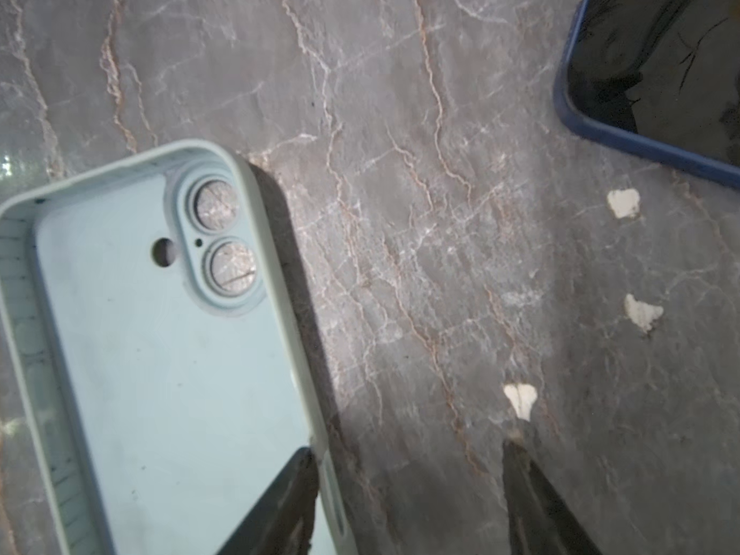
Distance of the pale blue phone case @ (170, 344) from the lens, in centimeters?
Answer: ~11.5 centimeters.
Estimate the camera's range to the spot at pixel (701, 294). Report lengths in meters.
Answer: ~0.093 meters.
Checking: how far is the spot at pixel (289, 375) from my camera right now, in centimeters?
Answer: ~11.0 centimeters.
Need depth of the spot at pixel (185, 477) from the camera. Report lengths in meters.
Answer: ~0.115 meters.
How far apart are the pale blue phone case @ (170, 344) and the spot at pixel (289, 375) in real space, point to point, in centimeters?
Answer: ~3.7 centimeters.
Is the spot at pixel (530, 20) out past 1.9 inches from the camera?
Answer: Yes.
